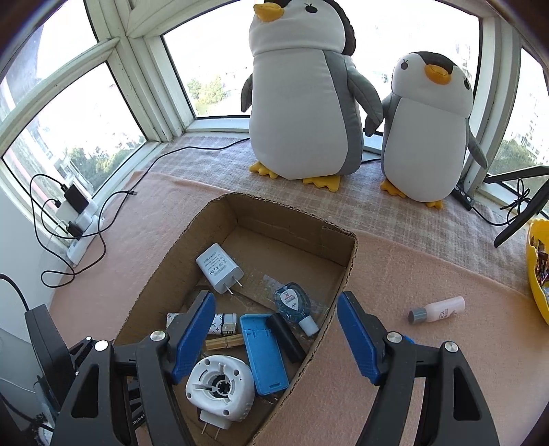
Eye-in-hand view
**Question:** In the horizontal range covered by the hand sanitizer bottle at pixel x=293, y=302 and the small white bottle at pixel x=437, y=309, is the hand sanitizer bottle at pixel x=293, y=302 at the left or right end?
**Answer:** Left

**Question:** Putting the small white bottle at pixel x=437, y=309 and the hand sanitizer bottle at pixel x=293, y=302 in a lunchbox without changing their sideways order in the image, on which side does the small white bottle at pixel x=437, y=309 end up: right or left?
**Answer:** Right

